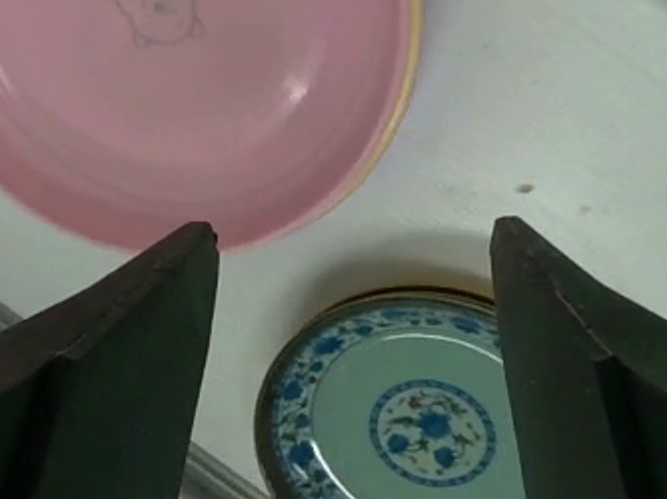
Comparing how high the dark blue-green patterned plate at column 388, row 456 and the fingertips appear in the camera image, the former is lower.
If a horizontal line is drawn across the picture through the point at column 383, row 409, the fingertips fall above it.
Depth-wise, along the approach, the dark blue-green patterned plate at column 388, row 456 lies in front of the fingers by 3.1 cm.
